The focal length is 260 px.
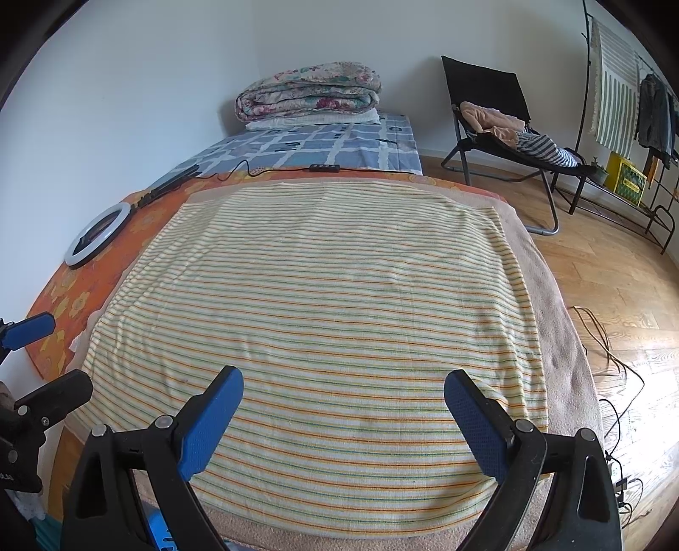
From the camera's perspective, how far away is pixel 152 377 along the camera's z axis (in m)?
0.206

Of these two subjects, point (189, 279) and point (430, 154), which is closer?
point (189, 279)

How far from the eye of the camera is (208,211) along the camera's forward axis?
405mm

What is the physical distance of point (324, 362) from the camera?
0.220m

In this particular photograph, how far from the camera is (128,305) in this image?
26.8 centimetres

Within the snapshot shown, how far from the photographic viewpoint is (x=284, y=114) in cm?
105.6

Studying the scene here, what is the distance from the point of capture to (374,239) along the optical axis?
1.082ft

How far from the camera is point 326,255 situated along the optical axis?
1.022 feet

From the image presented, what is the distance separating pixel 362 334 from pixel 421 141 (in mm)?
1705

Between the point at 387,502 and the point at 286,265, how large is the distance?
26.1cm

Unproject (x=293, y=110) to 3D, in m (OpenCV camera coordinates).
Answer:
(-0.239, -0.912, 1.045)

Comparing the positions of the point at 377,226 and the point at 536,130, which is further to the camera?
the point at 536,130

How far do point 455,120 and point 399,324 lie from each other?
52.61 inches

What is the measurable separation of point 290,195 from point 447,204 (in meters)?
0.265

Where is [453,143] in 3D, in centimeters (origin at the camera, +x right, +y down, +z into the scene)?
(74.8, -100.6, 141.0)

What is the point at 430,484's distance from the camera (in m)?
0.147

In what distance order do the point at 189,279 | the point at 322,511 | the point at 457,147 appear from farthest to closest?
the point at 457,147 > the point at 189,279 > the point at 322,511
